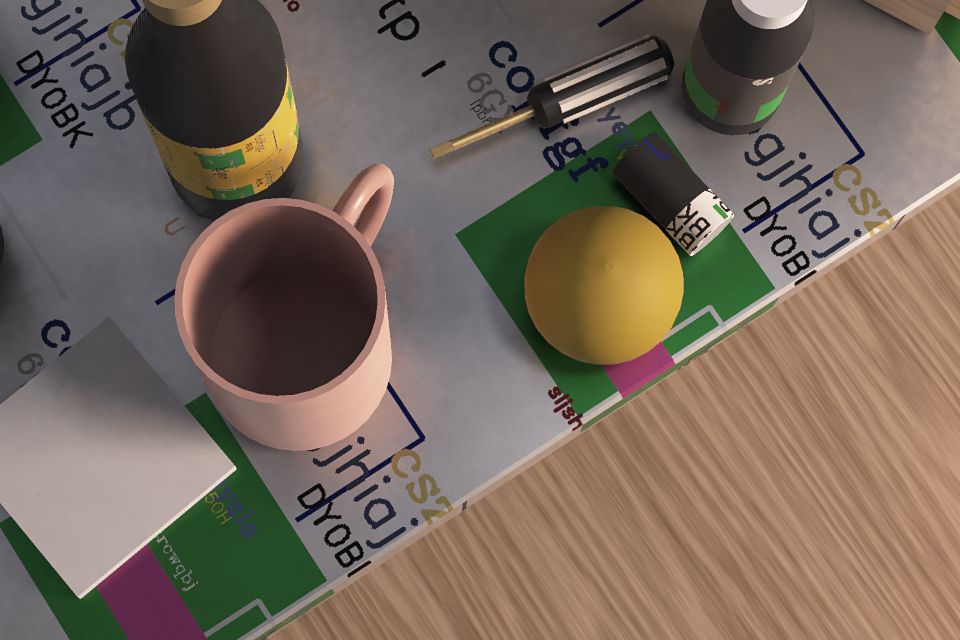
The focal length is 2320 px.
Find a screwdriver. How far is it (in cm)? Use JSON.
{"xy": [583, 88], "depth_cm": 100.7}
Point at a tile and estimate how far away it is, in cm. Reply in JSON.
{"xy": [101, 457], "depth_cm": 98.0}
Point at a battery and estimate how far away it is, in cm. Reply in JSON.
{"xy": [672, 193], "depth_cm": 99.1}
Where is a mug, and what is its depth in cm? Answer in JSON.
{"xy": [291, 314], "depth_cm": 99.9}
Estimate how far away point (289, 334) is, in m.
0.997
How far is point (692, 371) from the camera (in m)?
1.919
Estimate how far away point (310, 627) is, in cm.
186.9
